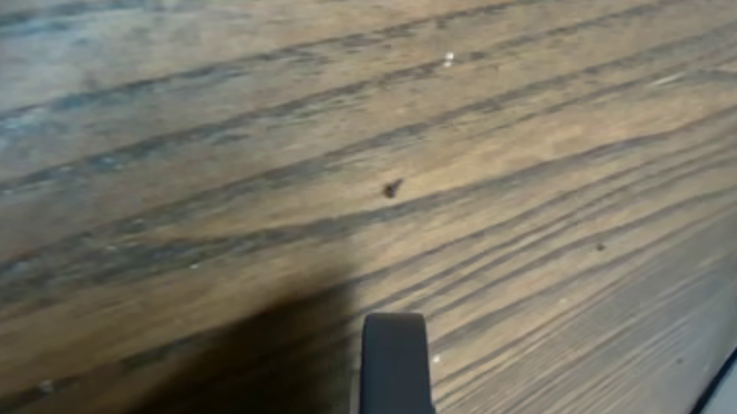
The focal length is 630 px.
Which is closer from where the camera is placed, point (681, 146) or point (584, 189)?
point (584, 189)

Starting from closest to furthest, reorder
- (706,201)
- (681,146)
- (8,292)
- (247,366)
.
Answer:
1. (8,292)
2. (247,366)
3. (681,146)
4. (706,201)

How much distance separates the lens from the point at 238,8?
6.5 cm

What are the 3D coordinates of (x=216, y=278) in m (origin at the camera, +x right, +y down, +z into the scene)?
(-0.018, 0.009, 0.076)

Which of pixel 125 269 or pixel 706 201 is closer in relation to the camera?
pixel 125 269

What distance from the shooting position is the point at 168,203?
68 mm

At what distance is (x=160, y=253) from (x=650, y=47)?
9.9 centimetres

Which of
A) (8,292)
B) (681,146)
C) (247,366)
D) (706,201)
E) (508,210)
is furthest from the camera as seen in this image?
(706,201)

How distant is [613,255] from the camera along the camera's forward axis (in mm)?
149

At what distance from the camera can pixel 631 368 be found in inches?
7.57

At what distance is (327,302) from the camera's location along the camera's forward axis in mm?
90

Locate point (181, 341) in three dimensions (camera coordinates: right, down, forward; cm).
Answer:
(-2.2, 1.6, 7.7)

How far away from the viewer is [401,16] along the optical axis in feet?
0.26

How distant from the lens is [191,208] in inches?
2.77

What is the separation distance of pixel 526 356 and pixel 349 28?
0.308 ft

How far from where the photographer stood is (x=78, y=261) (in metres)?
0.07

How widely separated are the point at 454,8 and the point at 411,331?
44 millimetres

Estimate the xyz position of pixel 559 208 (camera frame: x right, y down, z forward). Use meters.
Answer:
(0.037, 0.000, 0.123)

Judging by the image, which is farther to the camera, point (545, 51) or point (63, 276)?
point (545, 51)

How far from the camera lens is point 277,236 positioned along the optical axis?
8.0 cm

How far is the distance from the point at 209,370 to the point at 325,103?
0.04 m
